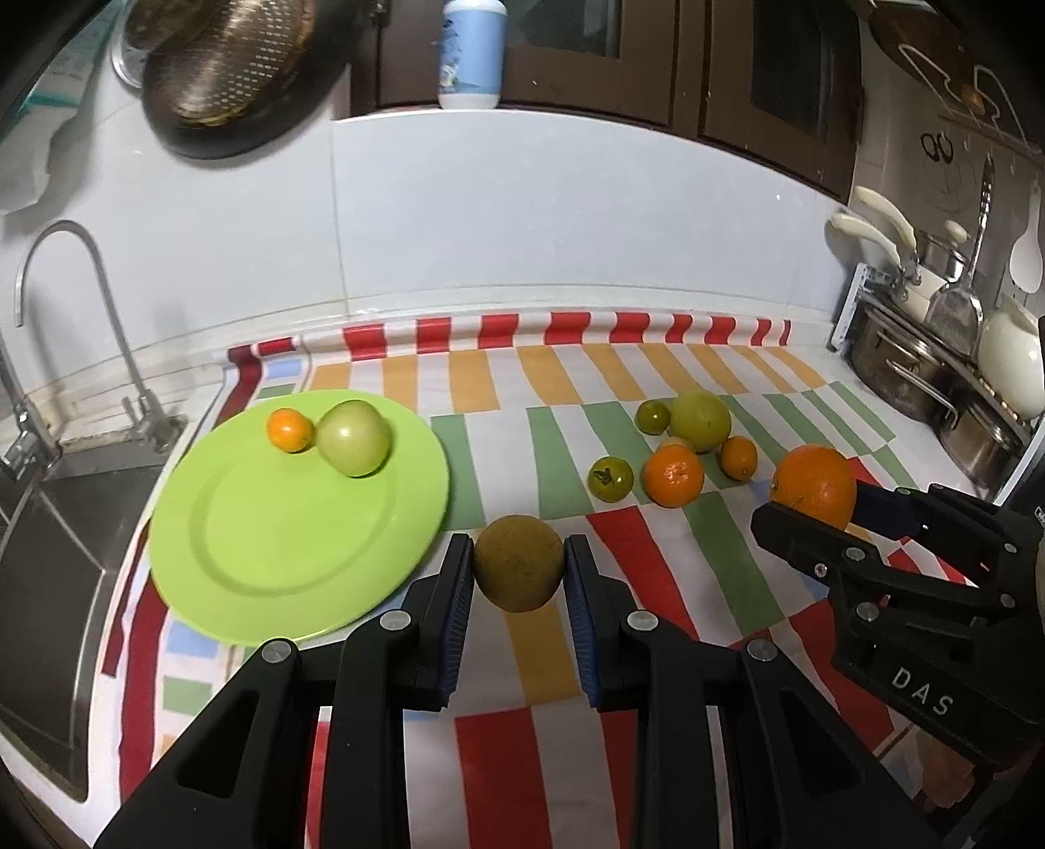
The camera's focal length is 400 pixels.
To move the green plate located at 266,543 away from the middle of the image, do I slide it left or right? left
If the arm drove the camera straight at either of the dull yellow fruit located at 520,564 or the small orange fruit located at 288,428 at the same speed, which would leave more time to stop before impact? the small orange fruit
If a cloth is pulled across the picture starting from the left edge, which gets covered first: the dull yellow fruit located at 520,564 or the small orange fruit located at 288,428? the small orange fruit
Which way does the green plate located at 266,543 travel if it's shoved inward, toward the photo's middle, right or left? right
Would the small orange fruit located at 288,428 be cut away before the middle if you cropped the photo bit by bit from its left side? yes
In a camera frame with z pointing forward, is the z-offset from the green tomato located at 611,479 to the dull yellow fruit located at 520,564 positive or negative? negative
